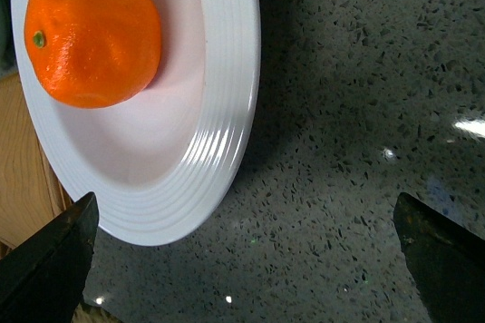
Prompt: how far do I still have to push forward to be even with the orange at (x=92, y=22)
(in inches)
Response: 3.2

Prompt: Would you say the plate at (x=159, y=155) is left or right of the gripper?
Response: left

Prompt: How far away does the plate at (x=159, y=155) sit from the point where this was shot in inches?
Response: 7.8

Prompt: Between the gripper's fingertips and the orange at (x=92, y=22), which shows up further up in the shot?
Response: the orange at (x=92, y=22)

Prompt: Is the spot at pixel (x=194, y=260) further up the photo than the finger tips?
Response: no

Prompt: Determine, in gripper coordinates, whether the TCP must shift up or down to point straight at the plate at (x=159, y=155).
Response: down

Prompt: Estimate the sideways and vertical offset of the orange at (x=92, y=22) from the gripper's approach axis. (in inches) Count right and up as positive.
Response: -2.3, 1.1

